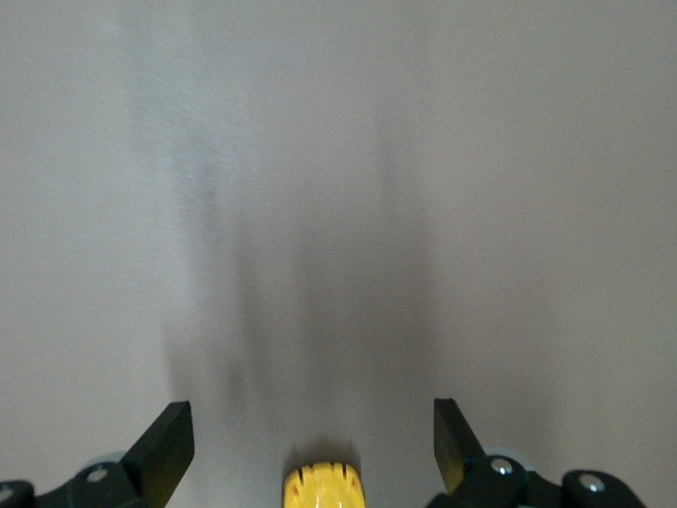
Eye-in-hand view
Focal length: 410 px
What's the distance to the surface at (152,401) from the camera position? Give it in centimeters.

It's 22.2 cm away.

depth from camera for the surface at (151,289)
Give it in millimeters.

That's 217 mm.

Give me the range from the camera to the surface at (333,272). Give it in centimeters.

The depth is 23.5 cm.

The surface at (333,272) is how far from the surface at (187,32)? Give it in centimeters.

Around 14.7 cm.

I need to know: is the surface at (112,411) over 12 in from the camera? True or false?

False.

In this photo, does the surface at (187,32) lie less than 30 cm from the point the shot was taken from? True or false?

True.

